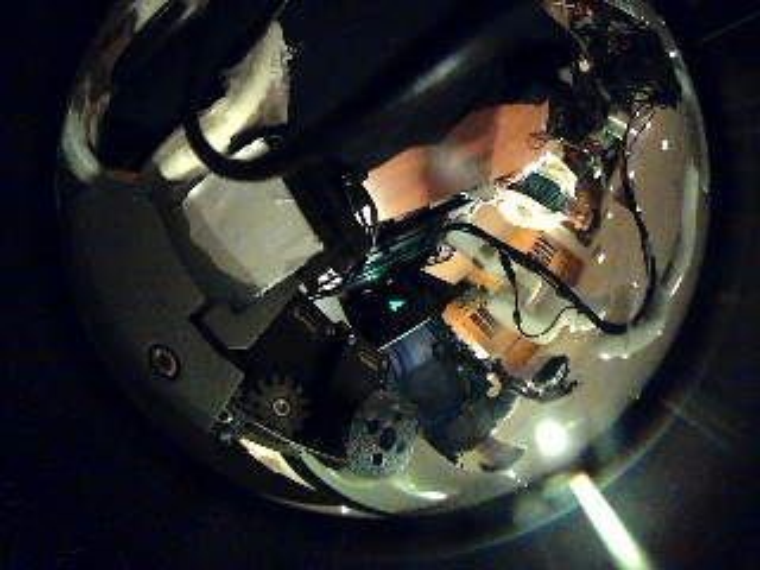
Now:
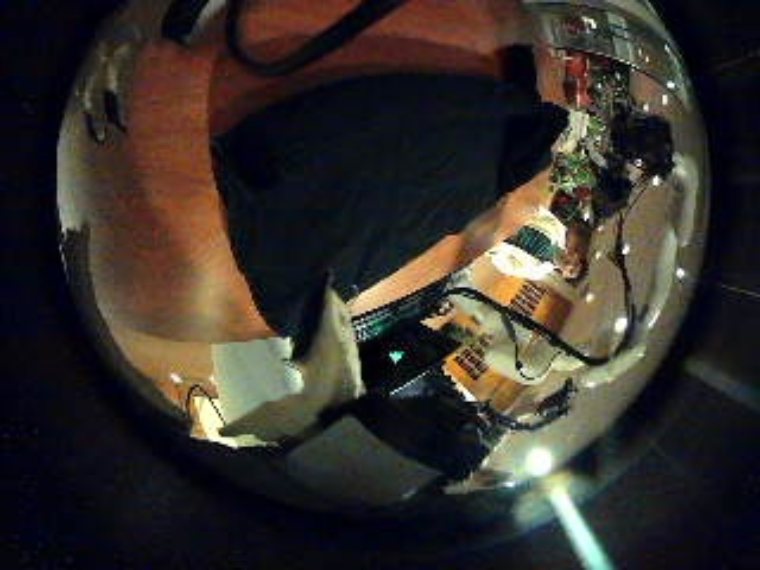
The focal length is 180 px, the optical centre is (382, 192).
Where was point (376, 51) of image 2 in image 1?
out of view
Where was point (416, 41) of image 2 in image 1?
out of view
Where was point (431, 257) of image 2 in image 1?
[403, 170]
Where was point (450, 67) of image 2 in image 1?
out of view
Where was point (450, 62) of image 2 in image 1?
out of view
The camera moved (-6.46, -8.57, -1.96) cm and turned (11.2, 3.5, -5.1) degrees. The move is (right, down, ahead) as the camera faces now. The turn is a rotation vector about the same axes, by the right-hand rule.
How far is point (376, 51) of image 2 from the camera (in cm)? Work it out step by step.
Match in image 1: out of view, so can't triangulate
Depth ≈ 11.5 cm
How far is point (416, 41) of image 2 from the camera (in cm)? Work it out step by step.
Match in image 1: out of view, so can't triangulate
Depth ≈ 12.5 cm
